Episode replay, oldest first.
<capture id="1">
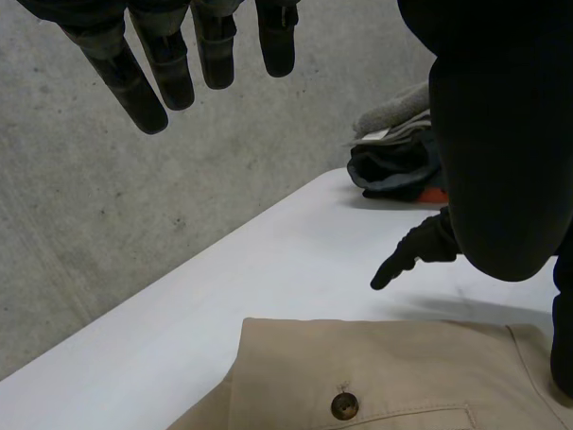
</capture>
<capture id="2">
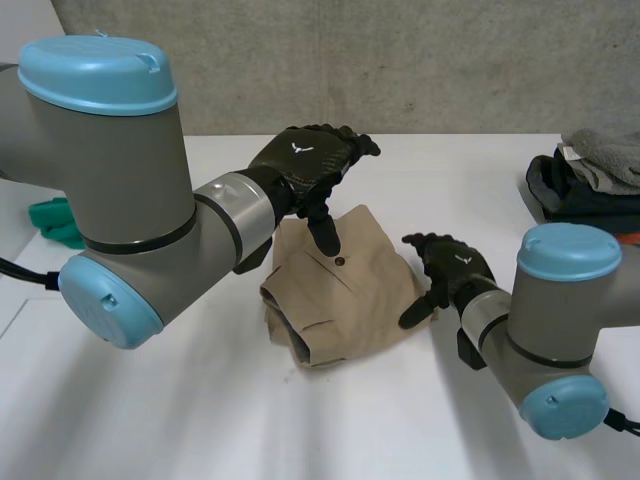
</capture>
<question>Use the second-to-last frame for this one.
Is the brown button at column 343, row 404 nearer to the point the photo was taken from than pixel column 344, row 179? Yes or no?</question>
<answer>Yes</answer>
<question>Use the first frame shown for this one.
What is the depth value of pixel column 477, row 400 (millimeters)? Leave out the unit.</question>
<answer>232</answer>
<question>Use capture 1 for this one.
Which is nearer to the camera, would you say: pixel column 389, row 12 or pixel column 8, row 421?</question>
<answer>pixel column 8, row 421</answer>
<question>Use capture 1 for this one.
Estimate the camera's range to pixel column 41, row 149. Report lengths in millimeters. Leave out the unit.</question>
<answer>548</answer>
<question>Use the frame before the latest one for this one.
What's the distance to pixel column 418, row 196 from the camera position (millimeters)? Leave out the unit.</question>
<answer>585</answer>
